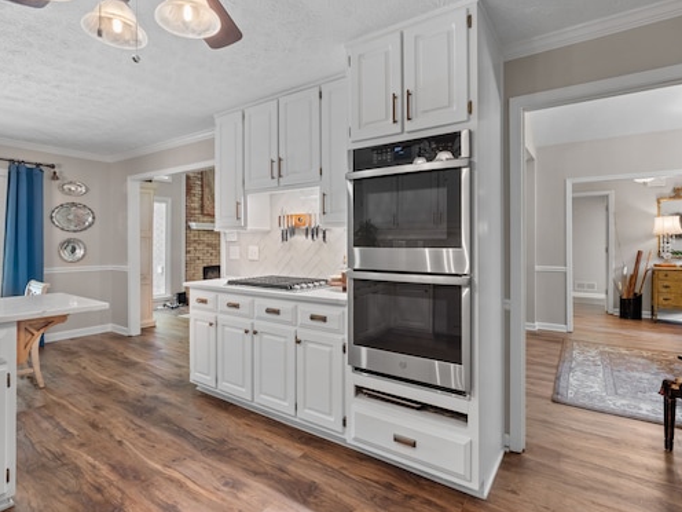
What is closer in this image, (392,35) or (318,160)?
(392,35)

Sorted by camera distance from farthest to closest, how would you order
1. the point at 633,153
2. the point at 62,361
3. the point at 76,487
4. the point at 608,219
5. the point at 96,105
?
the point at 608,219
the point at 633,153
the point at 62,361
the point at 96,105
the point at 76,487

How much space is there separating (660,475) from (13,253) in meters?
6.14

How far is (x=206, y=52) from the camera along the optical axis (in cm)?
252

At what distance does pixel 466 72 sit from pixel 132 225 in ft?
15.9

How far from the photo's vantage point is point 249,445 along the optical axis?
2552 mm

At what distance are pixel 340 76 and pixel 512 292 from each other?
1.90 m

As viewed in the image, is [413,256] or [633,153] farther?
[633,153]

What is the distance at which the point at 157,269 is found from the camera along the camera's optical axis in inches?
306

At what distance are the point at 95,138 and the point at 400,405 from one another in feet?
15.0

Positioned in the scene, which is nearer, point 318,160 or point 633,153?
point 318,160

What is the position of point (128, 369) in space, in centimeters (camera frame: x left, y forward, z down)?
(217, 396, 115)

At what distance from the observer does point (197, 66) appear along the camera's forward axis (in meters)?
2.71

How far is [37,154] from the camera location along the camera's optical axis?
479 centimetres

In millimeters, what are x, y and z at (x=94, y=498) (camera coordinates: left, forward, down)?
(1261, 1985, 1234)

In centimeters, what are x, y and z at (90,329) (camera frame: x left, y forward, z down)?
(347, 532, 101)

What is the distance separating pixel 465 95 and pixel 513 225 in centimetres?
93

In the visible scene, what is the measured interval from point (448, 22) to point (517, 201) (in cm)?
112

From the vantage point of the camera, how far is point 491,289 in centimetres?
223

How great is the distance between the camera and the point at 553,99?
94.3 inches

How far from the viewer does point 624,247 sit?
24.1ft

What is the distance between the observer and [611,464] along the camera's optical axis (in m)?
2.43

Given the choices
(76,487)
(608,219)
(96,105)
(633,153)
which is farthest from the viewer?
(608,219)
